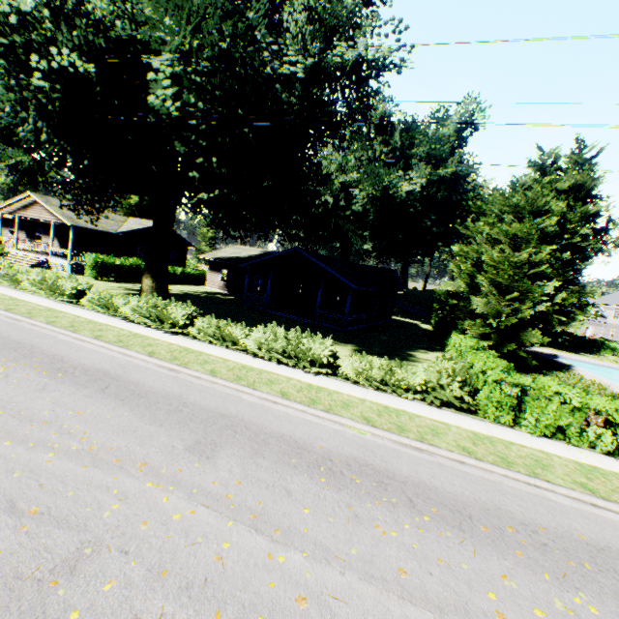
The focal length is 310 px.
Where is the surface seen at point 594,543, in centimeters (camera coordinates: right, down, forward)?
(533, 437, 579)

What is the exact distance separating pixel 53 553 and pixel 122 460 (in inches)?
73.3

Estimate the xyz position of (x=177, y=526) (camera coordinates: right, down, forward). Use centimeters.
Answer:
(-195, 321, 457)

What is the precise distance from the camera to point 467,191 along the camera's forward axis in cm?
5900

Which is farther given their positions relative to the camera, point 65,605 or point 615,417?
point 615,417

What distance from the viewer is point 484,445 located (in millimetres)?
8734

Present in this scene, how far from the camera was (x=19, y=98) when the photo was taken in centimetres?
1355

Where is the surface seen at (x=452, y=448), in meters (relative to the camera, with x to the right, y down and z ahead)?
(3.80, 3.69, 8.23)

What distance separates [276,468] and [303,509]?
3.77 ft

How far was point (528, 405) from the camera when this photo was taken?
10023 mm

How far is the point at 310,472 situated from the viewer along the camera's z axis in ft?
20.9

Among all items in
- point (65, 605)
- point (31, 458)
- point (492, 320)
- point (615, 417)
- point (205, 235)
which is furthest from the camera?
point (205, 235)

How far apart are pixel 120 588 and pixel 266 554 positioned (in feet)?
5.85

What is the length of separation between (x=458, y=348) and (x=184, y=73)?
17909 mm

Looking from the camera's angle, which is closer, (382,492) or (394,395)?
(382,492)

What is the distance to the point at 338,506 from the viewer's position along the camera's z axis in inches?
219

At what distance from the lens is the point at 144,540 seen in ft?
14.0

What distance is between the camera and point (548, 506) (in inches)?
263

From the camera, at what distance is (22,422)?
6312 mm

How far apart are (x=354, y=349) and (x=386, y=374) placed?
6576mm

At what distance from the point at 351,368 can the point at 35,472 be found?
31.4ft

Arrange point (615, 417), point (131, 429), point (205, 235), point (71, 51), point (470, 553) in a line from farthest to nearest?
point (205, 235), point (71, 51), point (615, 417), point (131, 429), point (470, 553)

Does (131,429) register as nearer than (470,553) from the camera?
No
